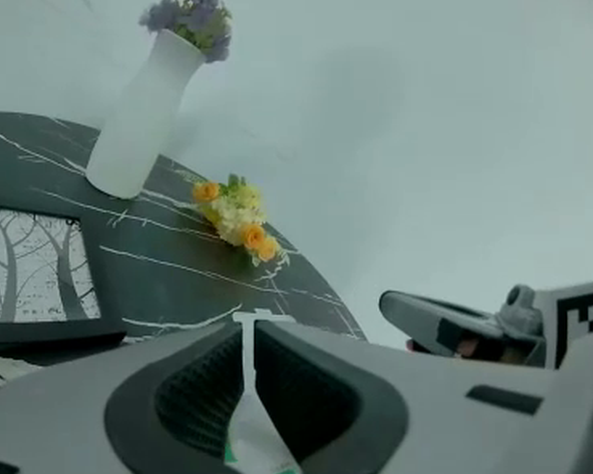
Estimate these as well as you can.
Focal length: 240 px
The camera sees the surface at x=163, y=100 at a depth of 25.5 cm.
In this image, the depth of the surface at x=331, y=37 is roughly 55.0 cm.
The direct distance between the surface at x=331, y=37 and the surface at x=309, y=294 works out to 66.8 cm.
Measured in 3D, the distance from the surface at x=163, y=100 to the surface at x=28, y=140 is 22.8 cm.
The range from the camera to the surface at x=294, y=50 is 56.7 cm.
